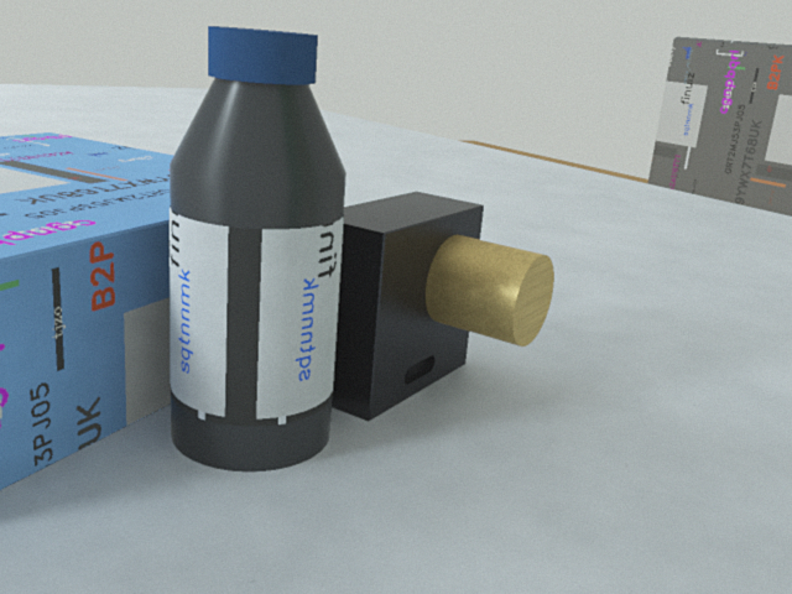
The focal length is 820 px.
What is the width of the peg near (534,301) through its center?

3 cm

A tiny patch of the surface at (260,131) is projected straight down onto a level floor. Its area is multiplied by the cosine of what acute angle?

64 degrees

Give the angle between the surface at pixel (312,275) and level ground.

90 degrees

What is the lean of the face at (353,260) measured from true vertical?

0 degrees

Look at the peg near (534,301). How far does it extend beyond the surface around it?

3 cm

